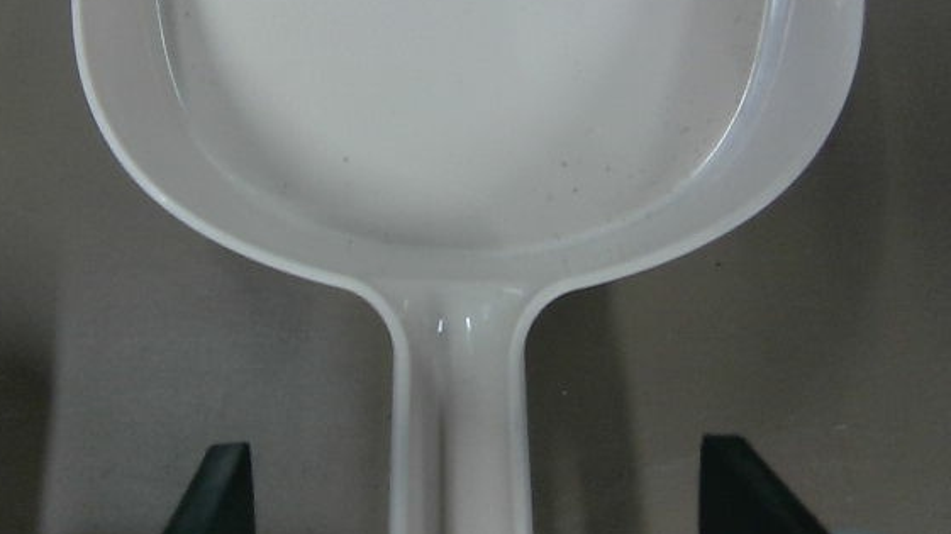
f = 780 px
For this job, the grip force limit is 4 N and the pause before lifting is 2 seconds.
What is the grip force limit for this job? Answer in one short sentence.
The grip force limit is 4 N.
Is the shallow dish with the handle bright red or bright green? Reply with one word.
White
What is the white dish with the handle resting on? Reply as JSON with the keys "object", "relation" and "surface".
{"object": "white dish with a handle", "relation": "on", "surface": "grey surface"}
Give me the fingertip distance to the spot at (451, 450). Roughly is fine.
0.03m
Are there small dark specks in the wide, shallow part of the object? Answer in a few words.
Yes, a few dark specks.
